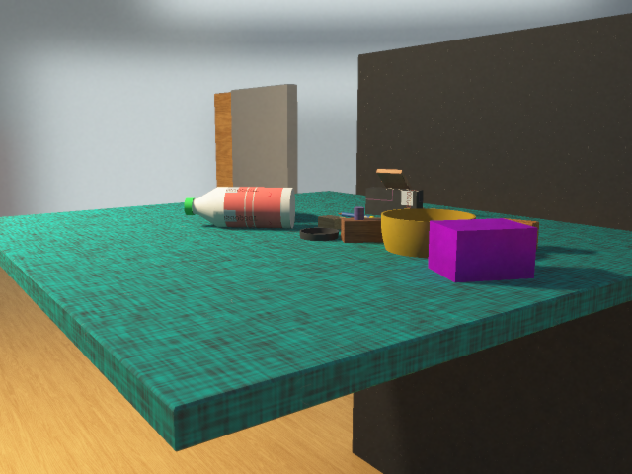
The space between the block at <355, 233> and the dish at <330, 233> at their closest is 0.2 in.
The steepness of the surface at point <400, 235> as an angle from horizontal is 84 degrees.
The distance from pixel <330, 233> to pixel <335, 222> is 2.0 in.
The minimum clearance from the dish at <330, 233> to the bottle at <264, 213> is 1.7 in.
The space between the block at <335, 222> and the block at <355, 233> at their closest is 3.1 in.
